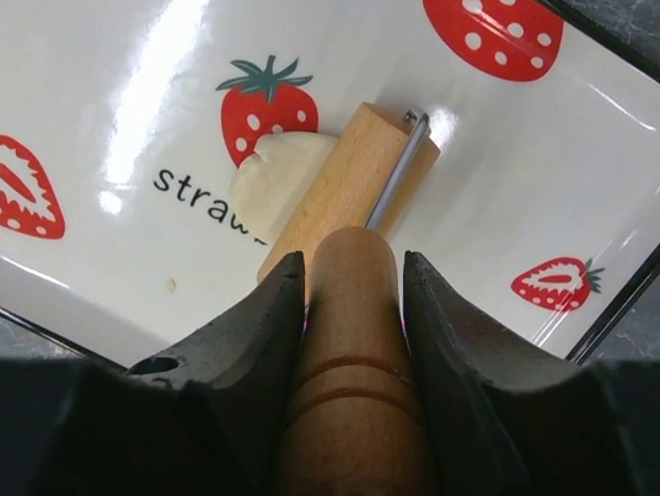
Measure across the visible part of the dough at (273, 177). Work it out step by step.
Actual size ≈ 5.7 cm
Edges: (243, 227), (302, 131)
Apparent size = √((302 - 243)² + (227 - 131)²) = 113 px
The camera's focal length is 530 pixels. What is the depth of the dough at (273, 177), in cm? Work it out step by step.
Distance from the camera = focal length · actual size / apparent size = 530 · 5.7 / 113 = 26.7 cm
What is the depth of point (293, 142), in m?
0.24
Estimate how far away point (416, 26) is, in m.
0.24
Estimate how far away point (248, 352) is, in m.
0.08
